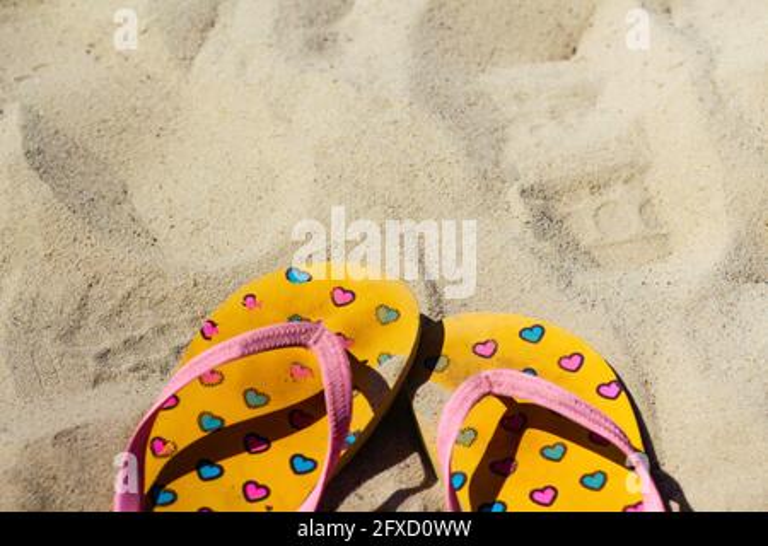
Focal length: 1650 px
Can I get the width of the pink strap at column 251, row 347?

I'd estimate 9.4 cm.

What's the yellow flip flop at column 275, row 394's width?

Close to 8.1 cm.

